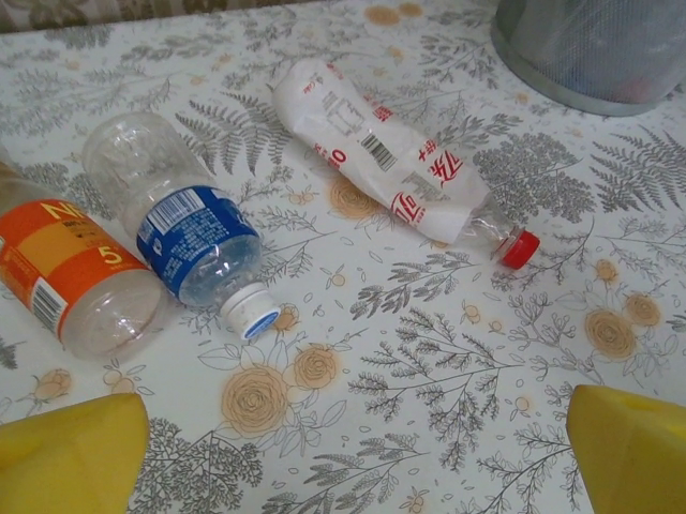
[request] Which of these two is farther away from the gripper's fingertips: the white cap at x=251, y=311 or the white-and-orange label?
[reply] white-and-orange label
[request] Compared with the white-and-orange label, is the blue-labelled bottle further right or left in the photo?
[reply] right
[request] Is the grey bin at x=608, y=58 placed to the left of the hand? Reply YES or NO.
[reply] NO
